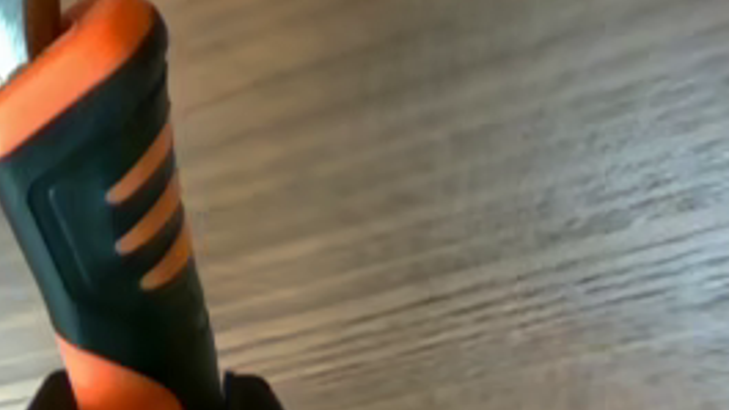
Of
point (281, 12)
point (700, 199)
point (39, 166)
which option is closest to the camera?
point (39, 166)

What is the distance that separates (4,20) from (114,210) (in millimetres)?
18

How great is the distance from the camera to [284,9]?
0.118 meters

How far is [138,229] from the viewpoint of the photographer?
7.1 centimetres

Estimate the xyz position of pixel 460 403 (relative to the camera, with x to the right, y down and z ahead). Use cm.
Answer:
(1.4, 3.0, 14.9)

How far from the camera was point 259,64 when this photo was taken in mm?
121

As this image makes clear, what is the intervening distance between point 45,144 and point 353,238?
73 millimetres

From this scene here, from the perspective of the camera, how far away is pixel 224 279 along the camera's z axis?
134 mm

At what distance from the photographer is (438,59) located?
124 millimetres

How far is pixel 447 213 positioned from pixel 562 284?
0.82 inches

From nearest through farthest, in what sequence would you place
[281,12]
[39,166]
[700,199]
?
[39,166]
[281,12]
[700,199]

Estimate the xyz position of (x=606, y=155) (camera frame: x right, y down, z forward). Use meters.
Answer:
(0.032, -0.007, 0.133)

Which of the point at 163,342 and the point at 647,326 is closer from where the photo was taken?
the point at 163,342

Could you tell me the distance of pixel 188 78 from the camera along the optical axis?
12.0cm

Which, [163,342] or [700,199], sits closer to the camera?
[163,342]

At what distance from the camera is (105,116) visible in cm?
6.6

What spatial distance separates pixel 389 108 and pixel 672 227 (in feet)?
0.144

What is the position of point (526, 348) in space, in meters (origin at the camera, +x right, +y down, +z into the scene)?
(0.023, 0.021, 0.146)

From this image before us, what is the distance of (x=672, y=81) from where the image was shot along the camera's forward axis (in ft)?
0.425

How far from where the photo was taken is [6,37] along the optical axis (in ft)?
0.216

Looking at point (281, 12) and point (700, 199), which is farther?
point (700, 199)

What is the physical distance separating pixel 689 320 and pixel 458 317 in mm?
33
